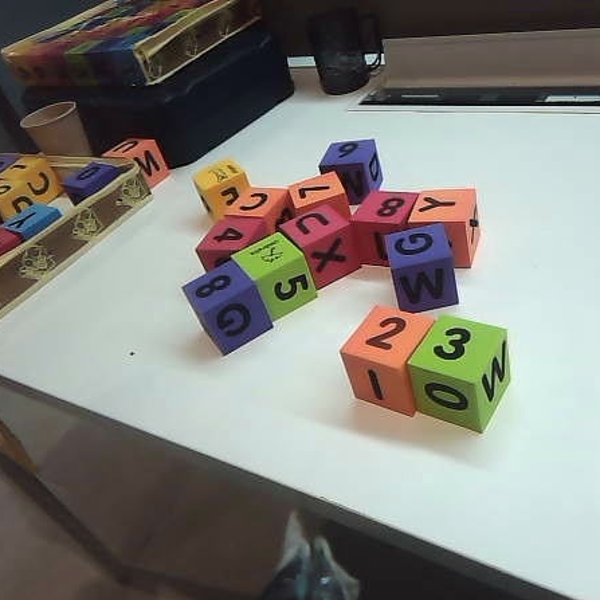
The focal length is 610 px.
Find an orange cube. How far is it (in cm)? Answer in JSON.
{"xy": [385, 357], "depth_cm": 40.7}
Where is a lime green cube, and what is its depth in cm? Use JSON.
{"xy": [459, 372], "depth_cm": 38.4}
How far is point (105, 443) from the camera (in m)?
1.58
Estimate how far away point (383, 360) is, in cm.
40.6
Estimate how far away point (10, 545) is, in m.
1.41
